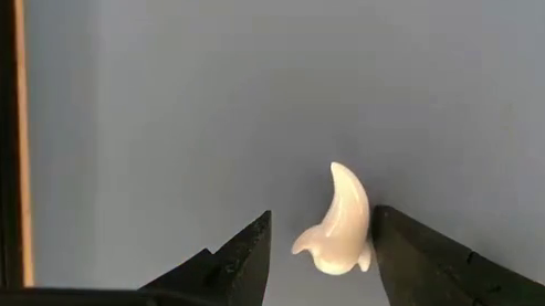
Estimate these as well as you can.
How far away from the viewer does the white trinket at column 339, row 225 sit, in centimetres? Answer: 9.8 cm.
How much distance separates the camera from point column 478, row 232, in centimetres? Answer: 9.9 cm.
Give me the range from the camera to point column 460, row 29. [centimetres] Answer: 9.2 cm.
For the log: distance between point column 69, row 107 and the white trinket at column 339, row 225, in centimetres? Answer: 9.0 cm.
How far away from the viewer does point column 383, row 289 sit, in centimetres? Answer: 10.7 cm.
